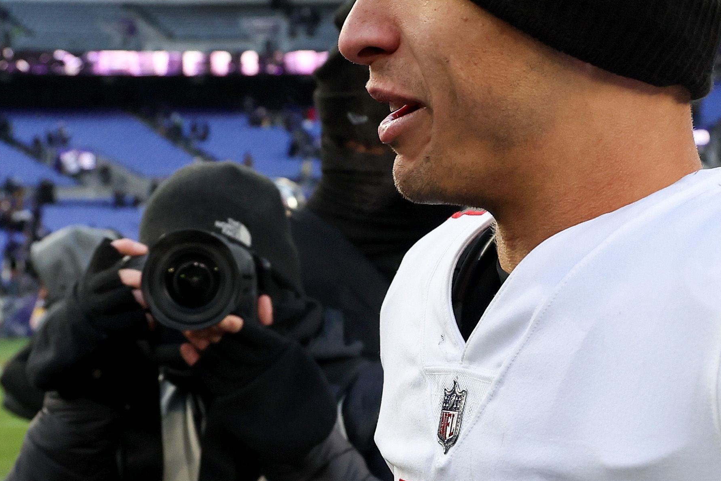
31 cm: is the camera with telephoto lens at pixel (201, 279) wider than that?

no

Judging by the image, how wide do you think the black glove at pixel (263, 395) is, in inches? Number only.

4.9

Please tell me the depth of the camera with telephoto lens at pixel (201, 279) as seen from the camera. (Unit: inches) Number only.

66.4

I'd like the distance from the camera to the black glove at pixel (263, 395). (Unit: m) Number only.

1.680

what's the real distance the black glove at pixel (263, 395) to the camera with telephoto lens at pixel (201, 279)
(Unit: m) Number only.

0.131

